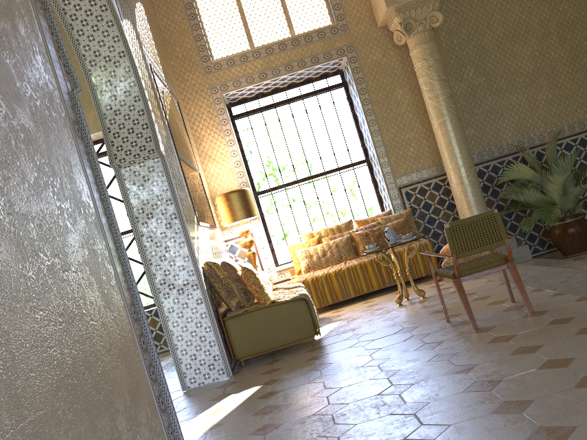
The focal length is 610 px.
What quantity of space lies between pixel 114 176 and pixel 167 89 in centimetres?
323

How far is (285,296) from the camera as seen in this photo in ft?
28.9

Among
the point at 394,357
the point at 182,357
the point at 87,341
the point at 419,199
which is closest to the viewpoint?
the point at 87,341

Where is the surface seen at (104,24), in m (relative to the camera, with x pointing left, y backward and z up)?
(2.43, -7.90, 2.51)

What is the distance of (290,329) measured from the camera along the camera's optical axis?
8.45 metres

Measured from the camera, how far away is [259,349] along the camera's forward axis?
844cm

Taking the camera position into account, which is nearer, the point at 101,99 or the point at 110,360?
the point at 110,360

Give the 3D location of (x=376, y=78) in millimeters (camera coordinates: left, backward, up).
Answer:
(-1788, -13282, 3040)

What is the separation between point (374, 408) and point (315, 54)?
9.78 m

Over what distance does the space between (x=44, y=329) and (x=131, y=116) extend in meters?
5.65

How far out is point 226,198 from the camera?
39.4 feet

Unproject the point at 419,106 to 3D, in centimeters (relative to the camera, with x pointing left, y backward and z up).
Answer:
(-271, -1328, 244)

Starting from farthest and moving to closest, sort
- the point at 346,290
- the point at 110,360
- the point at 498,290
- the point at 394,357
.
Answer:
1. the point at 346,290
2. the point at 498,290
3. the point at 394,357
4. the point at 110,360

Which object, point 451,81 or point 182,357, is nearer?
point 182,357

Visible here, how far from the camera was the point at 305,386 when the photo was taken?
6392 millimetres

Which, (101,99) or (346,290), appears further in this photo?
(346,290)

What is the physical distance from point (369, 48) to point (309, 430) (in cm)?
1012

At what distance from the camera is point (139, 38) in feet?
31.0

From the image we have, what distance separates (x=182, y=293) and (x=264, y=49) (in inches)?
277

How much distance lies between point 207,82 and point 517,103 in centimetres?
669

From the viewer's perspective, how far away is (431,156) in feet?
43.5

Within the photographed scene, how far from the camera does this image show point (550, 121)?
13.3 metres

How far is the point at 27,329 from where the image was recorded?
273 centimetres
